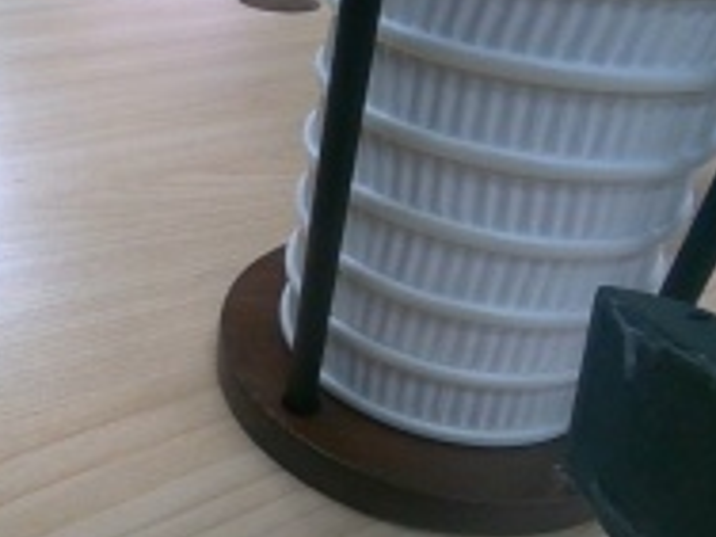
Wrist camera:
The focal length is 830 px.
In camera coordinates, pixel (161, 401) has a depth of 7.4 in.
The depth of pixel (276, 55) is 16.2 in.
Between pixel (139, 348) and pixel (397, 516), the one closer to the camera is pixel (397, 516).
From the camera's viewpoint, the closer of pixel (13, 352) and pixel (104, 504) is pixel (104, 504).
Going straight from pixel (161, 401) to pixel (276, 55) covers 10.3 in.
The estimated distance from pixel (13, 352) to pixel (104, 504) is 2.2 in.
